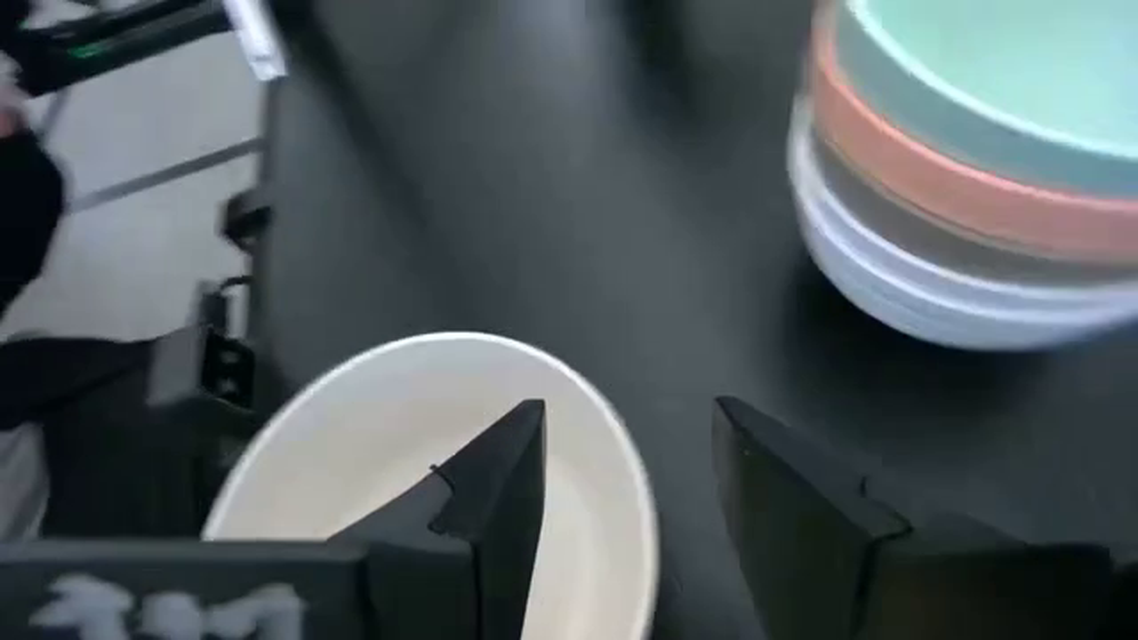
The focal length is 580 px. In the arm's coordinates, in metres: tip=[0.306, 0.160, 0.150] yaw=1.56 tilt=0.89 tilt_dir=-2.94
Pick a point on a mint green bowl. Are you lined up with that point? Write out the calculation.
Mint green bowl: pixel (998, 77)
Going straight down, the gripper lands at: (690, 543)
Offset right in the image ≈ 0.141 m
Offset up in the image ≈ 0.157 m
Image right, in the arm's axes = (cos(yaw), sin(yaw)) = (cos(1.56), sin(1.56)) = (0.011, 1.000)
Image up, in the arm's axes = (-sin(yaw), cos(yaw)) = (-1.000, 0.011)
Move = offset right × image right + offset up × image up = 0.141 × (0.011, 1.000) + 0.157 × (-1.000, 0.011) = (-0.155, 0.143) m
Goal = tip + move = (0.306, 0.160) + (-0.155, 0.143) = (0.151, 0.303) m
Distance to move = √((-0.155)² + 0.143²) = 0.211 m
Lined up (within 0.02 m)? 0.211 ≥ 0.02, so no
